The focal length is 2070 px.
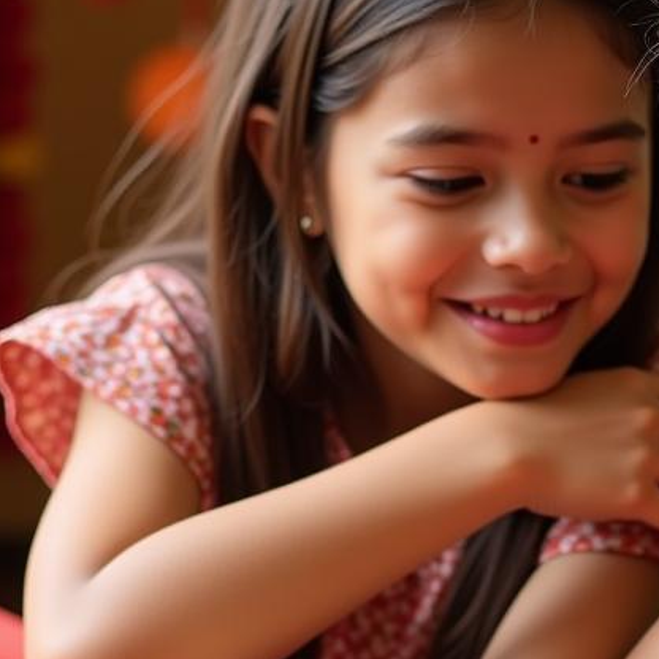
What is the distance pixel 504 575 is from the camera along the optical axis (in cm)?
150

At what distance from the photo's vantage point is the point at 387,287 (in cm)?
143

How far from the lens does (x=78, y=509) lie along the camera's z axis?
147 centimetres

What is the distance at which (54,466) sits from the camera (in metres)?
1.66

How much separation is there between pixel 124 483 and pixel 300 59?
33 cm

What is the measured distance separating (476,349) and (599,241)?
0.11 meters

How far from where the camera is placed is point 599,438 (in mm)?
1409

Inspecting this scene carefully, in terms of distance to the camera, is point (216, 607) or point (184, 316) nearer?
point (216, 607)

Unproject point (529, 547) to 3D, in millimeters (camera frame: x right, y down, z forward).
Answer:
(146, 158, 1500)

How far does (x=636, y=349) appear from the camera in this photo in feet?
5.09

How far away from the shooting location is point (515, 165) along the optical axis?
1.38 metres

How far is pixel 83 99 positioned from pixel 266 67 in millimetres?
2635

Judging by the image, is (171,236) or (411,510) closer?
(411,510)

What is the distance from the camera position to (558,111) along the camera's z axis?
137 cm

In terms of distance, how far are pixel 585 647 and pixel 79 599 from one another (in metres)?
0.34

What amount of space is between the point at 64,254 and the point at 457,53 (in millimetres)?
2838

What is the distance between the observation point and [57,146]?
4.14m

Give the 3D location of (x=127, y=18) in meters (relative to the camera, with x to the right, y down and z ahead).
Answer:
(-0.39, -0.60, 4.11)

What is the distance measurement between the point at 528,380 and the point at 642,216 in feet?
0.45

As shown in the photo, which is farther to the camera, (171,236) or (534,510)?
(171,236)

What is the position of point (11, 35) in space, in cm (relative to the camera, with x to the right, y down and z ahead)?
(-54, -50, 362)
